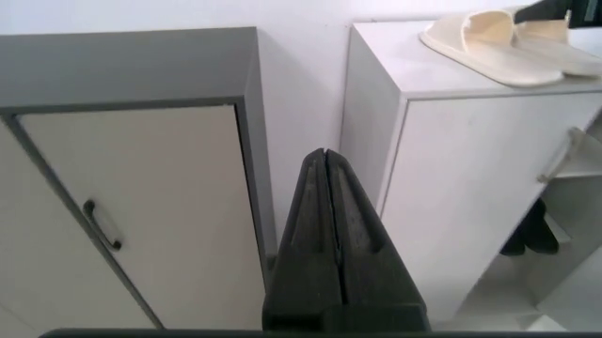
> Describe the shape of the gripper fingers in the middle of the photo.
Together they form a tall wedge that narrows to a point at the top.
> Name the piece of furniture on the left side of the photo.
A grey and white cabinet
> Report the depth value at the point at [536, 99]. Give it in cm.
41.9 centimeters
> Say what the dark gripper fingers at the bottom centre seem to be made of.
They seem to be made of black plastic or rubber.
